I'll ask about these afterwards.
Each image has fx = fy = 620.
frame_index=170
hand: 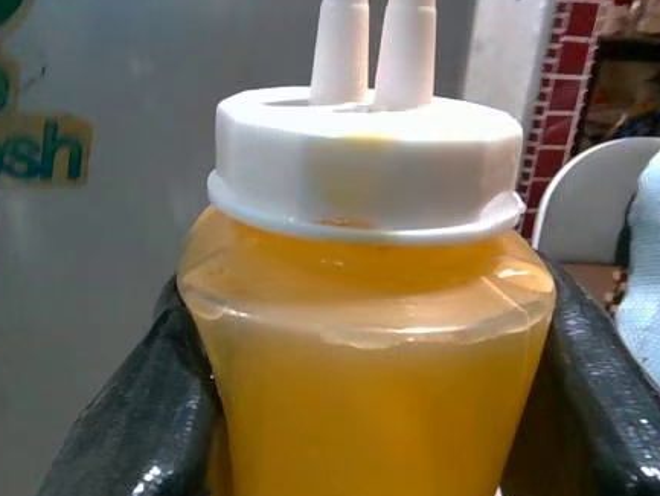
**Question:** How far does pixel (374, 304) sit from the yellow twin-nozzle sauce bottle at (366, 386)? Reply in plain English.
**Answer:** The yellow twin-nozzle sauce bottle at (366, 386) and pixel (374, 304) sit about 8 mm from each other.

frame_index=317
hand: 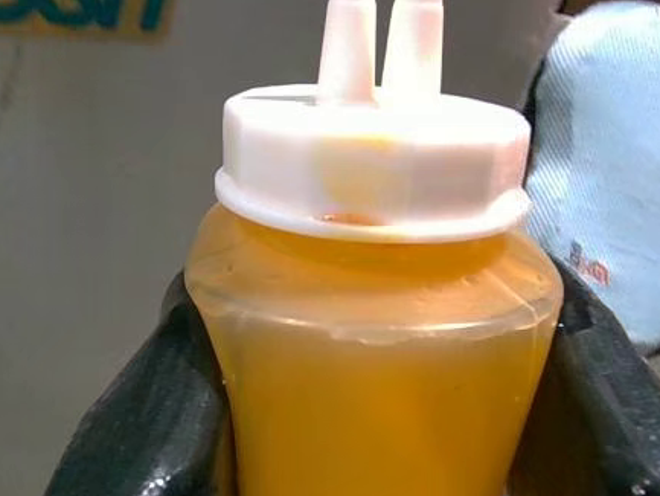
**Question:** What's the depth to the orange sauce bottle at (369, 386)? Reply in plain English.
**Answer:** The orange sauce bottle at (369, 386) is at a depth of 60 mm.

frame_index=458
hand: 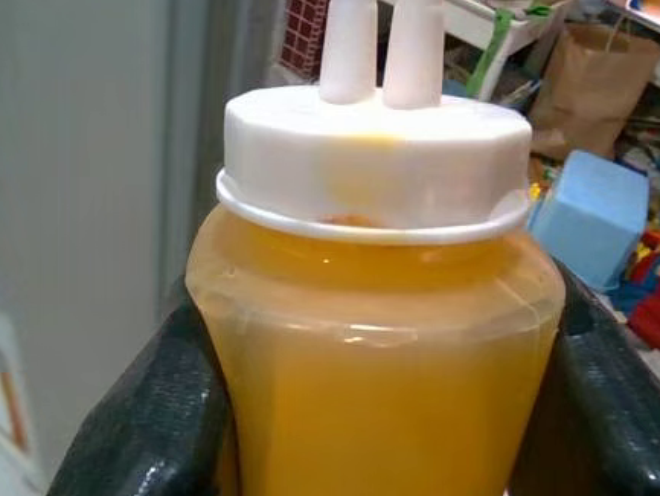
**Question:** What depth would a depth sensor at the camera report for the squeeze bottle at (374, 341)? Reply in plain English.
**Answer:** The squeeze bottle at (374, 341) has a depth from the camera of 58 mm.

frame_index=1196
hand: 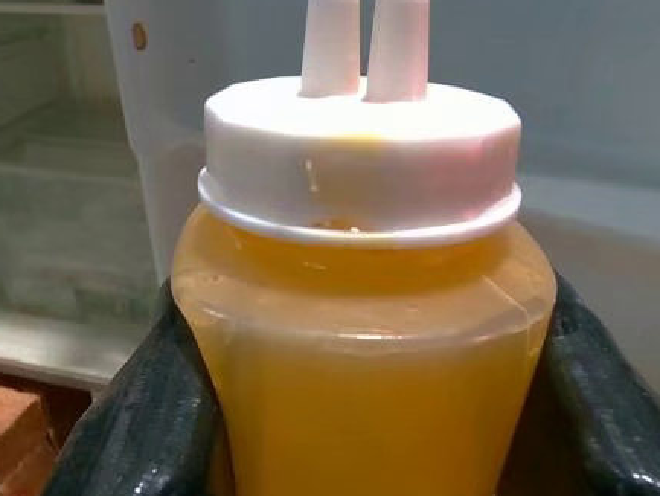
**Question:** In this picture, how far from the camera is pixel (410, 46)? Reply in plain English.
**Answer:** The camera depth at pixel (410, 46) is 64 mm.

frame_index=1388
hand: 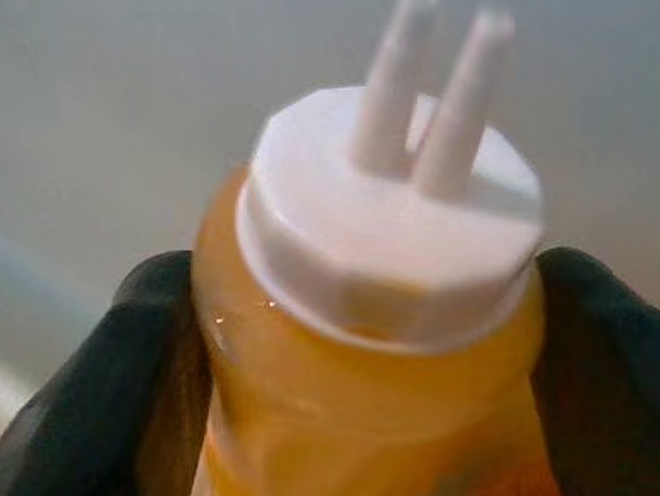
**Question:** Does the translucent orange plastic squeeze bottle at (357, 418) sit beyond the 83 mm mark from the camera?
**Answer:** No.

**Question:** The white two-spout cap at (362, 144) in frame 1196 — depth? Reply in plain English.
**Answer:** The image puts the white two-spout cap at (362, 144) in frame 1196 at a depth of 57 mm.

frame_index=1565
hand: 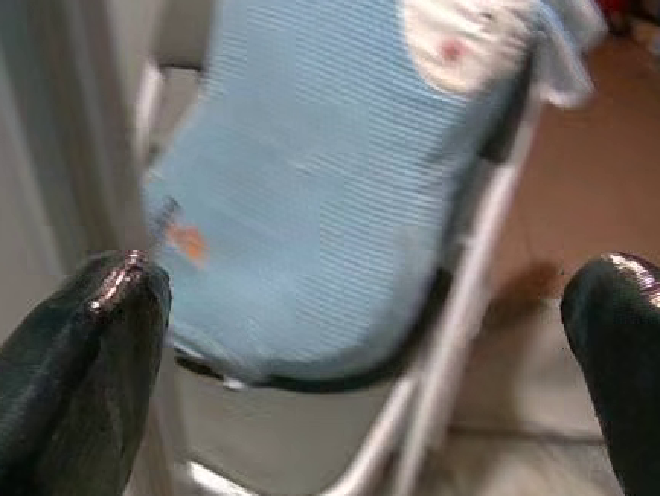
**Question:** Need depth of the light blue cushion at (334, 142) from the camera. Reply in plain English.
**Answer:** From the viewpoint of this photo, the light blue cushion at (334, 142) is 523 mm away.

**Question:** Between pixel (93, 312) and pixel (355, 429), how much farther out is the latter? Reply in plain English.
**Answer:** Along the optical axis, pixel (355, 429) is offset behind pixel (93, 312) by 452 mm.

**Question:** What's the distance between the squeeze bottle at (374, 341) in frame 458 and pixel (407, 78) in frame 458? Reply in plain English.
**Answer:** The distance of the squeeze bottle at (374, 341) in frame 458 from pixel (407, 78) in frame 458 is about 29 mm.

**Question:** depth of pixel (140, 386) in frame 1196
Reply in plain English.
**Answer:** Relative to the camera, pixel (140, 386) in frame 1196 sits at a depth of 61 mm.

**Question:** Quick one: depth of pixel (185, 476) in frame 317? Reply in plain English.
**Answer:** The range from the camera to pixel (185, 476) in frame 317 is 56 mm.

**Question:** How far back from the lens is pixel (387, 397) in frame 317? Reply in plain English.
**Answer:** The camera is separated from pixel (387, 397) in frame 317 by 61 mm.

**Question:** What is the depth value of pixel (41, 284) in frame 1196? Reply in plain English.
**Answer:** The distance between the camera and pixel (41, 284) in frame 1196 comes out to 813 mm.

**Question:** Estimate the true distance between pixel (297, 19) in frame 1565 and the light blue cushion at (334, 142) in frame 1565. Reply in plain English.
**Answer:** The direct distance between pixel (297, 19) in frame 1565 and the light blue cushion at (334, 142) in frame 1565 works out to 114 mm.

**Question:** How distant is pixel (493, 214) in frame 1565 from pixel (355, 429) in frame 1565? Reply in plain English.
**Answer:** Straight-line distance, pixel (355, 429) in frame 1565 to pixel (493, 214) in frame 1565: 232 mm.

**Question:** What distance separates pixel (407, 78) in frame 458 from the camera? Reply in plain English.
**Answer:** Pixel (407, 78) in frame 458 sits 66 mm from the camera.

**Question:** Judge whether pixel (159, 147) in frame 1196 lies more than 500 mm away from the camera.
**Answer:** No.

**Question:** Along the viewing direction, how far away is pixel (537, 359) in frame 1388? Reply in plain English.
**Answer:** Along the camera's viewing axis, pixel (537, 359) in frame 1388 is 84 mm out.

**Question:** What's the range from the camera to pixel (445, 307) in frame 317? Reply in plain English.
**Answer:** The distance from the camera to pixel (445, 307) in frame 317 is 62 mm.

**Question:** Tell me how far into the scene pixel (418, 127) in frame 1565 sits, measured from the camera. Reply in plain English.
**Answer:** In camera coordinates, pixel (418, 127) in frame 1565 has a depth of 503 mm.

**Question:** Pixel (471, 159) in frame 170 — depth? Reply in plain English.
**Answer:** The distance from the camera to pixel (471, 159) in frame 170 is 61 mm.

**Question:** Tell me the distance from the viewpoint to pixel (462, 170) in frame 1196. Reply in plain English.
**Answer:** The image puts pixel (462, 170) in frame 1196 at a depth of 60 mm.

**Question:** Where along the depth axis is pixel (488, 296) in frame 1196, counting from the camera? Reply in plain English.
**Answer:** Measured from the camera, pixel (488, 296) in frame 1196 is 63 mm away.

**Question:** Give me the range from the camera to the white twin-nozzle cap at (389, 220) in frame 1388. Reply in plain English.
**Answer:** By my estimate, the white twin-nozzle cap at (389, 220) in frame 1388 is 65 mm from the camera.

